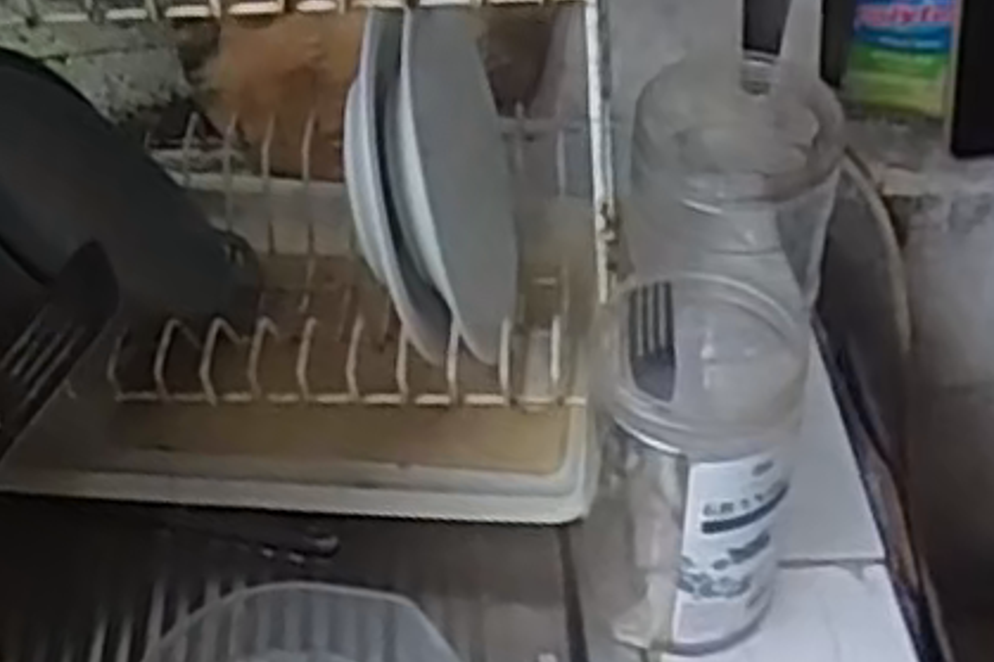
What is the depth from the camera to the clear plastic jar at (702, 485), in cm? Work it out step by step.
Edge pixels: (702, 271), (702, 654)
Real size parallel to the image plane ≈ 17.4 cm
Size in the image = 654 - 271 = 383 px
Focal length ≈ 1400 px
Distance from the camera = focal length * real size / size in the image = 1400 * 17.4 / 383 = 63.6 cm
